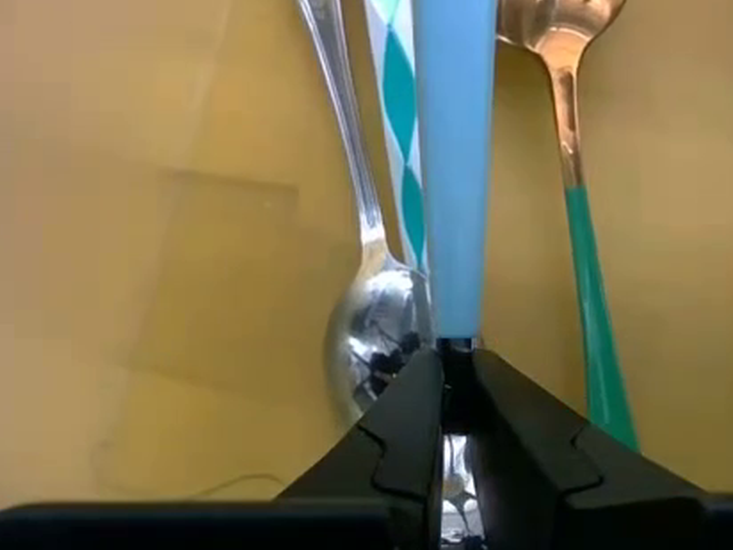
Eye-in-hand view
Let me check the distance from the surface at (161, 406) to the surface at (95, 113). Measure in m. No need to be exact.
0.09 meters
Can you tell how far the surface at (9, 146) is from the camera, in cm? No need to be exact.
18 centimeters
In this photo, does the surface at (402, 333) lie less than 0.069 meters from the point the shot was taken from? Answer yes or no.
no
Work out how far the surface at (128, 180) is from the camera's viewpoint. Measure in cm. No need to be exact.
17 centimeters
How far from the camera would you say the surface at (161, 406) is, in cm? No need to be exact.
16 centimeters
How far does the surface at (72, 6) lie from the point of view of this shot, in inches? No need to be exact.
7 inches
